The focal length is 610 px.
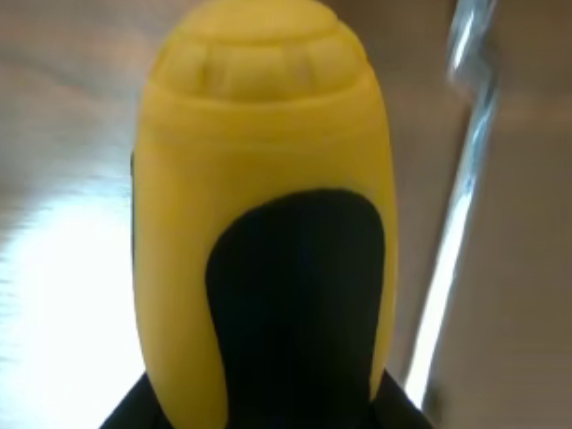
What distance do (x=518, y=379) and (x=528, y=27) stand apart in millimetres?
121

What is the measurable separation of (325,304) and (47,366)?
0.568ft

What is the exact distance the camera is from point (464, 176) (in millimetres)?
195

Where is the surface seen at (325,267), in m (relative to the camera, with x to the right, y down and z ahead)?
(0.004, 0.006, 0.065)

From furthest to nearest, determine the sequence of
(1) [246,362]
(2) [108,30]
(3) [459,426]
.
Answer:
(3) [459,426] > (2) [108,30] > (1) [246,362]

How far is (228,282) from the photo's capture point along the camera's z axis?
0.213ft

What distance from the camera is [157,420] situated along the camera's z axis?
0.074 metres

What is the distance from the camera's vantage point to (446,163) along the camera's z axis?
19.3 centimetres

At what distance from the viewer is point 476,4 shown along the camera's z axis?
177 mm

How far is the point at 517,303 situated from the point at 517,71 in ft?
0.256

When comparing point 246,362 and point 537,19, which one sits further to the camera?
point 537,19

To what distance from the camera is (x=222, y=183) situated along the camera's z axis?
0.064m

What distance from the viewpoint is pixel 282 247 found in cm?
6.4

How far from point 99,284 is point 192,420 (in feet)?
0.454

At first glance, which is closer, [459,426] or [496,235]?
[496,235]

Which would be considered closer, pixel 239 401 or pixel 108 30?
pixel 239 401

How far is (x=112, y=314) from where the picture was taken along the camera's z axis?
20.4 cm

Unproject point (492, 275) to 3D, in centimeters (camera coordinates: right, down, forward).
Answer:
(6.9, 2.0, 20.6)

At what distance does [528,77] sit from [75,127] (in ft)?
0.458

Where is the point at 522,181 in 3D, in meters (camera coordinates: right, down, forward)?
(0.075, -0.011, 0.196)

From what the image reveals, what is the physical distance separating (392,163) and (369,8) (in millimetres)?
48

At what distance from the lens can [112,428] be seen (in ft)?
0.234

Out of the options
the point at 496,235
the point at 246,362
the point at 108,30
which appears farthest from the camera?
the point at 496,235
